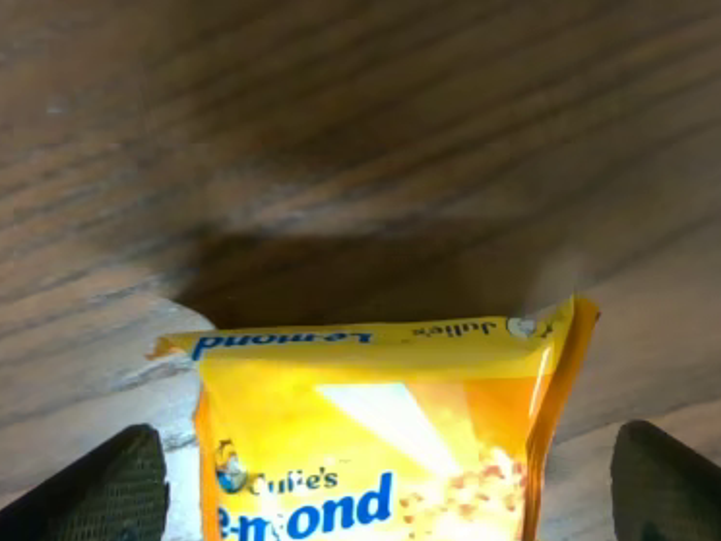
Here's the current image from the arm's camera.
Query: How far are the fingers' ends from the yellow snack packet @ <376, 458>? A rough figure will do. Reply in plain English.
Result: 1 cm, roughly.
